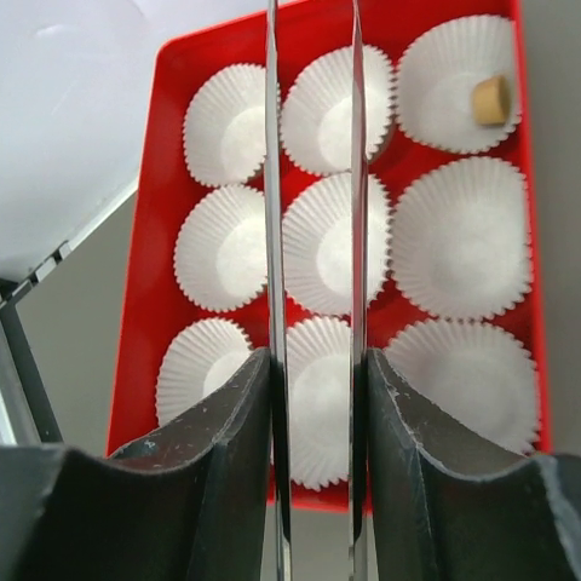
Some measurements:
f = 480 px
Operator: State the lateral offset of the red box at (315, 27) with respect to the gripper tips.
Robot: left 5 mm
Operator: How far ahead, along the approach direction, is the red box at (315, 27) from the gripper fingers?
Robot: 204 mm
